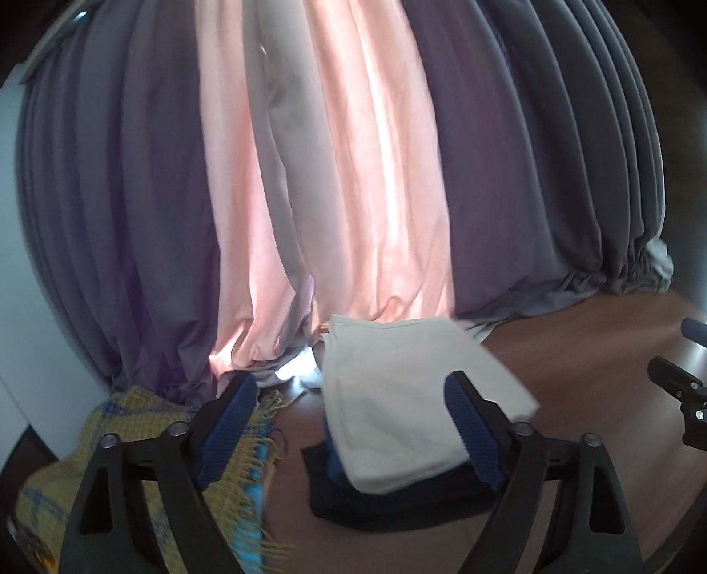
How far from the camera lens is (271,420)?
1.529ft

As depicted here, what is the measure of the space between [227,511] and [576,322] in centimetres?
77.1

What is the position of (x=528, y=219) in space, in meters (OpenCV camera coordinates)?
(0.331, -0.131, 0.432)

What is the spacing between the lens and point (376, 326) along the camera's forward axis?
338 millimetres

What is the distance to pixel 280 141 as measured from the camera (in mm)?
315

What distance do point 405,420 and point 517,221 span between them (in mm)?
425

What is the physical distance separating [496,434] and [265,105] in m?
0.414

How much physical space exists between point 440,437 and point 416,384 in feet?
0.202

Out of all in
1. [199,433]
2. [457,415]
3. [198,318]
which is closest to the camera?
[199,433]

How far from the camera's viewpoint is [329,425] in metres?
0.222

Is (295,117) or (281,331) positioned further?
(281,331)

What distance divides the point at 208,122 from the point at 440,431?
1.582 feet

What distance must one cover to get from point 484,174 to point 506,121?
0.116 metres

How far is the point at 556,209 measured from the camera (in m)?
0.481

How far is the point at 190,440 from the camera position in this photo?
61 mm

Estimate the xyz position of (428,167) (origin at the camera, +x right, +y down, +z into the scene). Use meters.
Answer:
(0.112, -0.179, 0.371)

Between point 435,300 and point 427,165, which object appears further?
point 435,300

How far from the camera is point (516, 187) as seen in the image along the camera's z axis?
0.412m

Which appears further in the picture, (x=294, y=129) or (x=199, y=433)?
(x=294, y=129)

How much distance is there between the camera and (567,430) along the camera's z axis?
0.276 m

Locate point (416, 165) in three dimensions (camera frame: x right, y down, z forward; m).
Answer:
(0.093, -0.181, 0.371)

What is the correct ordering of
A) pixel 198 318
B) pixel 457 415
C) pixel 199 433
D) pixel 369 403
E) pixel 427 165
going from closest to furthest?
pixel 199 433 → pixel 457 415 → pixel 369 403 → pixel 427 165 → pixel 198 318

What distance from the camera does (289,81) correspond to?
0.294m
